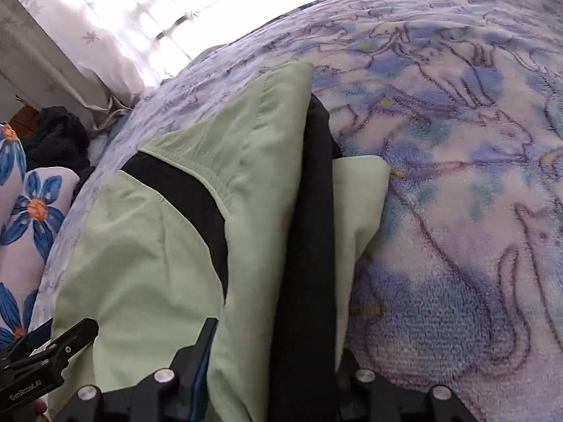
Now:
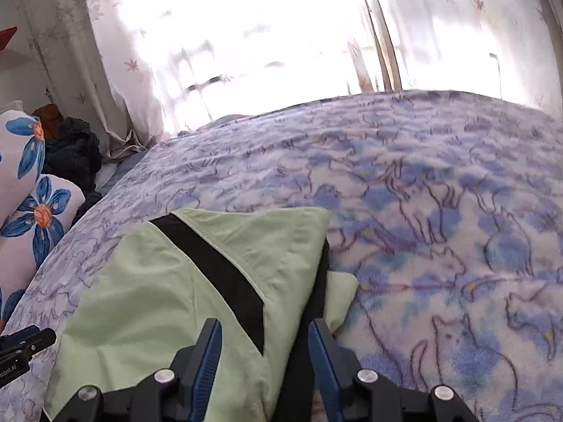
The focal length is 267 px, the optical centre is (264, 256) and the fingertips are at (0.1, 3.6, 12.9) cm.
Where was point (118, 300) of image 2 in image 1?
[90, 269]
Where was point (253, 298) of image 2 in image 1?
[217, 219]
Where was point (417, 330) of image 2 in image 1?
[497, 229]
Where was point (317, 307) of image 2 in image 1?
[322, 206]
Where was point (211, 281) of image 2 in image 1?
[183, 214]
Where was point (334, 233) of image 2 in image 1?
[339, 111]
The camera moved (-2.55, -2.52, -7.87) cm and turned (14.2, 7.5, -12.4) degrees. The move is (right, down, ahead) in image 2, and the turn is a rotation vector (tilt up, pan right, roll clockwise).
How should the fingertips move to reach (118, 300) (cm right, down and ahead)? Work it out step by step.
Match in image 1: (90, 269)
Lens distortion: too large to triangulate
Depth ≈ 24.3 cm
Right of the camera ≈ -15.1 cm
Down from the camera ≈ 4.6 cm
From the fingertips = (right, down, depth) - fingertips = (-15.1, 4.6, 24.3) - (0.1, 3.6, 12.9) = (-15.2, 1.0, 11.4) cm
Would closing now pinch that exact spot? no
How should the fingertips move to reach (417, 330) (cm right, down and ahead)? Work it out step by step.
Match in image 1: (497, 229)
Lens distortion: too large to triangulate
Depth ≈ 17.7 cm
Right of the camera ≈ 11.9 cm
Down from the camera ≈ 5.8 cm
From the fingertips = (right, down, depth) - fingertips = (11.9, 5.8, 17.7) - (0.1, 3.6, 12.9) = (11.8, 2.2, 4.8) cm
Would closing now pinch that exact spot? no
